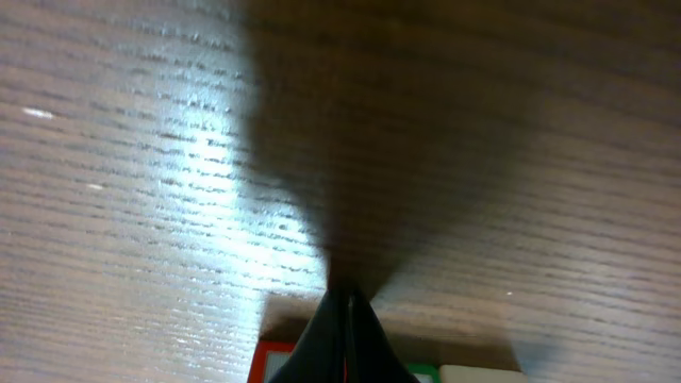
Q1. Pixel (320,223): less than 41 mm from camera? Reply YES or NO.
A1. NO

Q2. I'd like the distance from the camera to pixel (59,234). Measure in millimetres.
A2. around 85 mm

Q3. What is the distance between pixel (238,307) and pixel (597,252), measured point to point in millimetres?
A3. around 96 mm

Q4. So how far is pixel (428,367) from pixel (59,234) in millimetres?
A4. around 113 mm

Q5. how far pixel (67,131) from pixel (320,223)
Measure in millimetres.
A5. around 56 mm

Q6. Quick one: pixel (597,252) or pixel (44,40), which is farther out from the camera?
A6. pixel (597,252)

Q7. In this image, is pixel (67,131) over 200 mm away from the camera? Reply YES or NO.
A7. NO

